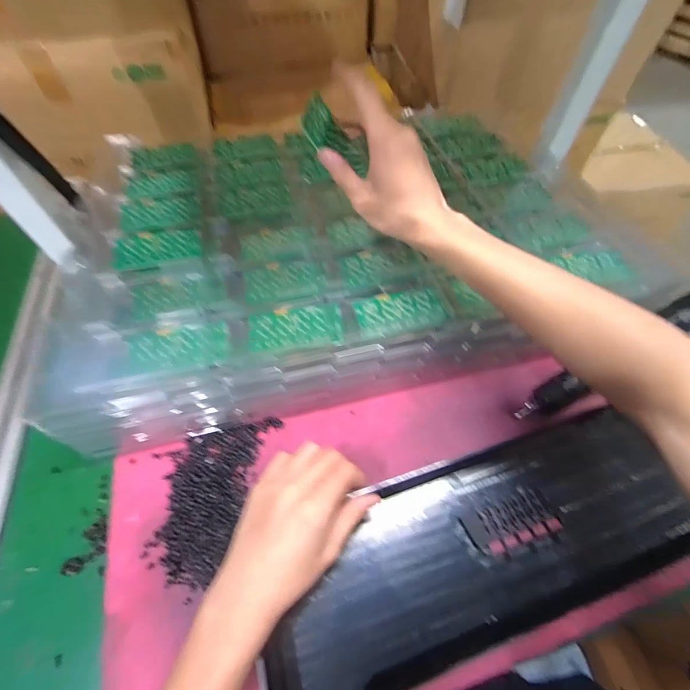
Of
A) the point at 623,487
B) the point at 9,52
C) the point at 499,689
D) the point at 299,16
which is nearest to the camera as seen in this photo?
the point at 623,487

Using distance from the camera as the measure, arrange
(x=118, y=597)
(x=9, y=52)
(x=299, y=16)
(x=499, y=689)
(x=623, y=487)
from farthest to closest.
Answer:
(x=299, y=16), (x=9, y=52), (x=499, y=689), (x=623, y=487), (x=118, y=597)

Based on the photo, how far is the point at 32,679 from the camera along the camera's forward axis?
0.916 feet

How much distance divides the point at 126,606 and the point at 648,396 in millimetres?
440

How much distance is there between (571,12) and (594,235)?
0.665 m

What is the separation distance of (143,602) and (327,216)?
1.452 ft

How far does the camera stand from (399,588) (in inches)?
11.98

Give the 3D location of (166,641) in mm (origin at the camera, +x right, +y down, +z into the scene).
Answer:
(-145, 240, 283)

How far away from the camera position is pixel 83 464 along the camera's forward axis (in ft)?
1.231

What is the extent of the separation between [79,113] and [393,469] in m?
0.912

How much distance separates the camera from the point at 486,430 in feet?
1.253

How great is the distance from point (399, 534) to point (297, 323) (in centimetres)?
22.7

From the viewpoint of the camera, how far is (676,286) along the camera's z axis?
36.6cm

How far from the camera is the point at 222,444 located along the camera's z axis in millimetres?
374

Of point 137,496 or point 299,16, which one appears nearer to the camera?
point 137,496

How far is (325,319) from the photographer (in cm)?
36.1

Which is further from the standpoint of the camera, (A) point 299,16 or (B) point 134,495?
(A) point 299,16

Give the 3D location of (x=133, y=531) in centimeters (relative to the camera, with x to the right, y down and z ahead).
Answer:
(-19.9, 17.4, 32.7)

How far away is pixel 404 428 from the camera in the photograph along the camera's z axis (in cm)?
38.0

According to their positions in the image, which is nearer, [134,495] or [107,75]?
[134,495]

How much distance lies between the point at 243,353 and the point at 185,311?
0.278 feet

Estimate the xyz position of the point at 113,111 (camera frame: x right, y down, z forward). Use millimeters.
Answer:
(-481, -483, 723)

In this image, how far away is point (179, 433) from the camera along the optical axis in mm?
373
